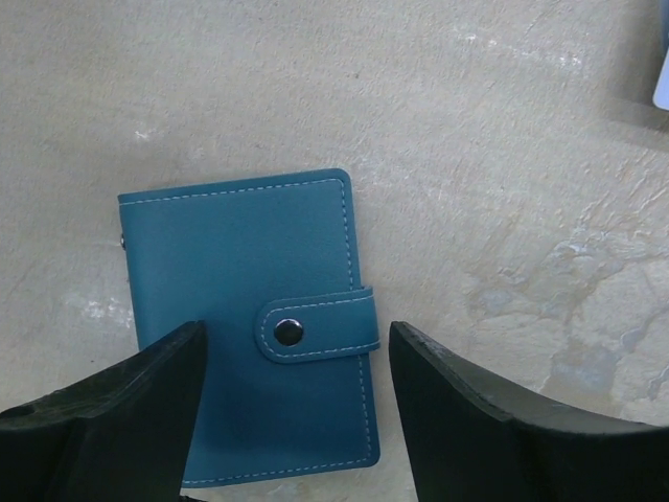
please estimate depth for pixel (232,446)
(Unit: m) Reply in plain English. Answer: Pixel (232,446) sits 0.151 m from the camera.
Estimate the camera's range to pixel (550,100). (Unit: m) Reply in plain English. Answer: From where the picture was taken, pixel (550,100) is about 0.165 m away.
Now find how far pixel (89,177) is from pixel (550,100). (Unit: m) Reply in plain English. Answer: Taking depth into account, pixel (550,100) and pixel (89,177) are 0.167 m apart.
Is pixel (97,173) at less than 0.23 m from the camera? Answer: Yes.
